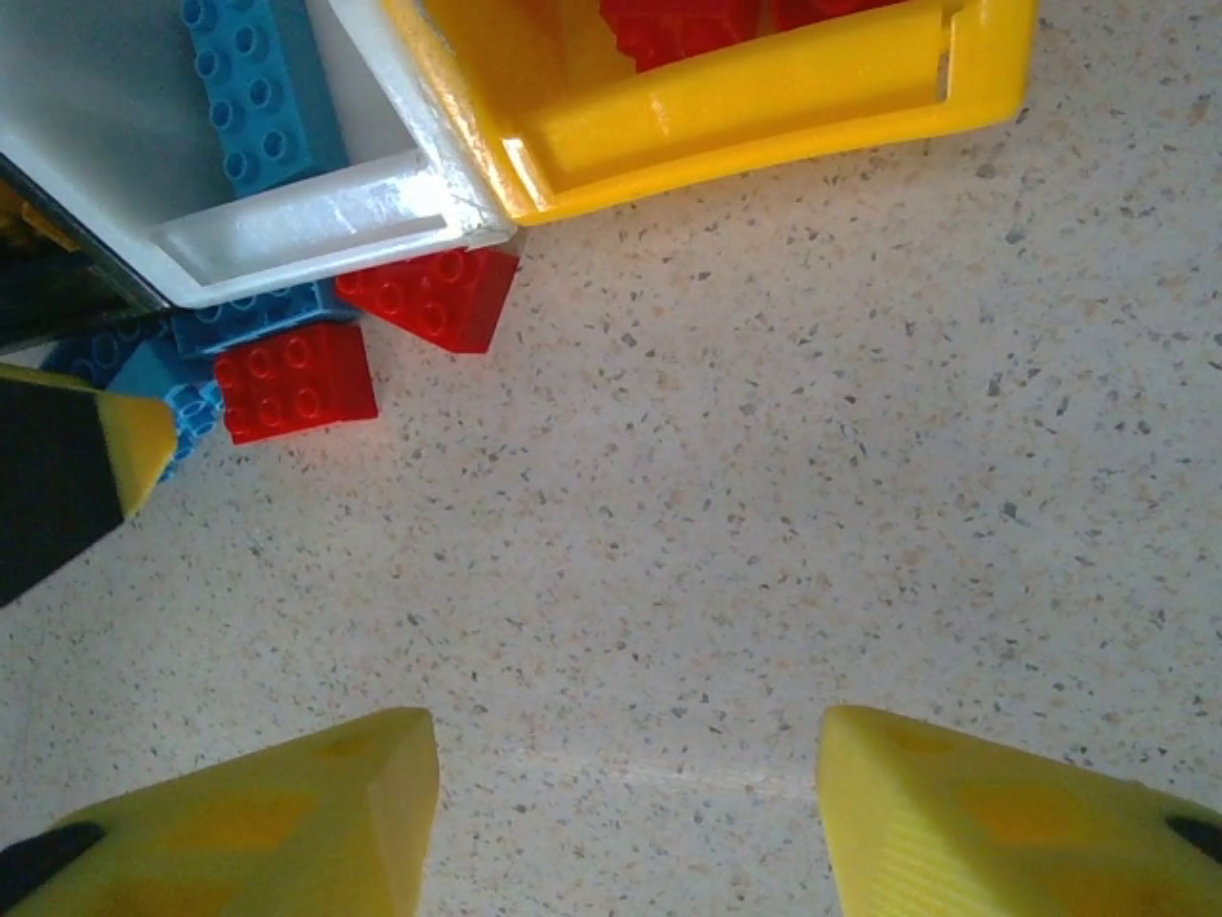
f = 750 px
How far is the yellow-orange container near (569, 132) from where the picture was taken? approx. 17.2 centimeters
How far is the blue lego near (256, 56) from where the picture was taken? approx. 22.2 centimeters
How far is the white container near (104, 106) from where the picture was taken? approx. 20.9 centimeters
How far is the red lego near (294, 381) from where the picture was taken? approx. 24.0 centimeters
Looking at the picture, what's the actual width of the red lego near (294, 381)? approx. 3.1 centimeters
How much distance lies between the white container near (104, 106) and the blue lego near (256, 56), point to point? approx. 4.5 centimeters
